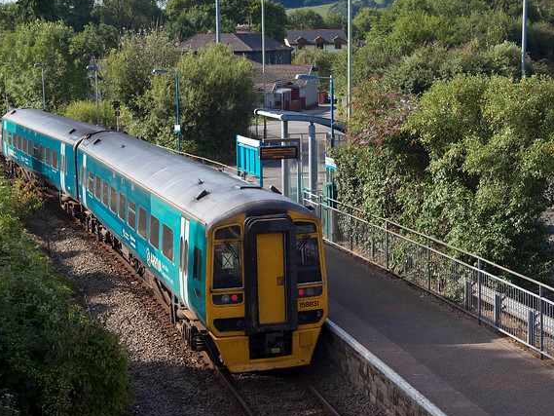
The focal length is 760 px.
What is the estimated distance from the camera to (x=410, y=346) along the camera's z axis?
1238cm

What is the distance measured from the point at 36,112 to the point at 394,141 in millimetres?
18381

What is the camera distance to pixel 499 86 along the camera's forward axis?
15.9 meters

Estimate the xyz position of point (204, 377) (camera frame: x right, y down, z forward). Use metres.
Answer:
(-1.16, 2.72, 12.12)

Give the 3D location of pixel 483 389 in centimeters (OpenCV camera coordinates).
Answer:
(289, 254, 1071)

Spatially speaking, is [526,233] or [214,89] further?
[214,89]

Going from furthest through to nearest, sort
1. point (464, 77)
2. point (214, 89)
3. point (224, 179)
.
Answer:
point (214, 89)
point (464, 77)
point (224, 179)

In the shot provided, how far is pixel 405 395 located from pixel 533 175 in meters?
6.44

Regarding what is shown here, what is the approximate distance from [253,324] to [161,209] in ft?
11.6

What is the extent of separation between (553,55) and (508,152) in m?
64.2

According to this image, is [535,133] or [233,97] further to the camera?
[233,97]

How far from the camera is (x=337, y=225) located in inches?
769

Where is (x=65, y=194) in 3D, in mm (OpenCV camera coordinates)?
(-6721, -435, 23952)

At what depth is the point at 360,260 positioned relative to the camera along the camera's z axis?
59.3ft

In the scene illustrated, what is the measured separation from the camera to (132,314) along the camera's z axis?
1495 centimetres

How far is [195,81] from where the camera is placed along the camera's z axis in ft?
123

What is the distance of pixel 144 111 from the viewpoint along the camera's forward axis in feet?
129

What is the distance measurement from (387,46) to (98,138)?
35.3 m

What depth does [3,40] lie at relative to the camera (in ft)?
217

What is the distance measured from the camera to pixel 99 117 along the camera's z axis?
4163 centimetres

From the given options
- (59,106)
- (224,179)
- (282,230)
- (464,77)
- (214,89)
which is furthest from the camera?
(59,106)

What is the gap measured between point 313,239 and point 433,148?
5758 millimetres
